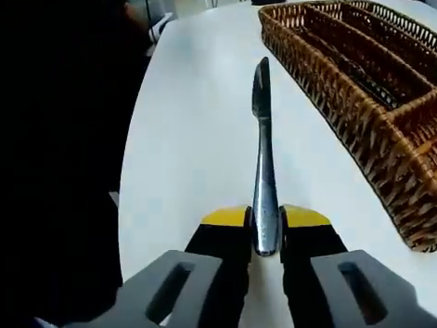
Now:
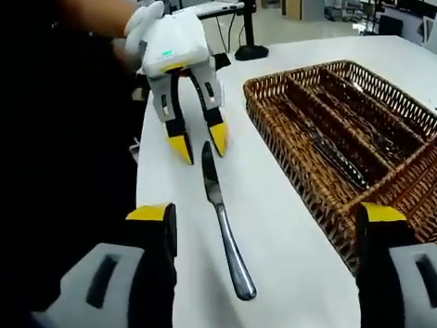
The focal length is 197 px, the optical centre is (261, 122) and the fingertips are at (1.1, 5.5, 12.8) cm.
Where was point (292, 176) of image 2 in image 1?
[314, 95]
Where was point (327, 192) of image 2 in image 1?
[364, 95]
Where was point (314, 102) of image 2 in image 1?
[338, 26]
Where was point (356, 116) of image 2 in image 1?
[384, 43]
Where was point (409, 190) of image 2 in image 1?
out of view
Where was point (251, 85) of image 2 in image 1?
[268, 12]
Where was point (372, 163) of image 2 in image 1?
[409, 82]
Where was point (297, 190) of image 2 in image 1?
[321, 110]
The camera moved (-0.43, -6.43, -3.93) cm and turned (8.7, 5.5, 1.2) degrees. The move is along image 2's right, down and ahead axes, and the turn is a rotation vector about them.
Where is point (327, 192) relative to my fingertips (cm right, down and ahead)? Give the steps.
Match in image 1: (364, 95)
Lens distortion: too large to triangulate
Estimated depth ≈ 16.2 cm
Right of the camera ≈ 5.9 cm
Down from the camera ≈ 6.3 cm
From the fingertips = (right, down, depth) - fingertips = (5.9, 6.3, 16.2) - (1.1, 5.5, 12.8) = (4.8, 0.8, 3.4) cm
Between the fingers? no
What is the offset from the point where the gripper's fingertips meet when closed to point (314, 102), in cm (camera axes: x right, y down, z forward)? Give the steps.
Match in image 1: (338, 26)
Lens distortion: too large to triangulate
Estimated depth ≈ 28.8 cm
Right of the camera ≈ 8.1 cm
Down from the camera ≈ -3.0 cm
From the fingertips = (right, down, depth) - fingertips = (8.1, -3.0, 28.8) - (1.1, 5.5, 12.8) = (7.0, -8.5, 16.0) cm
Between the fingers? no
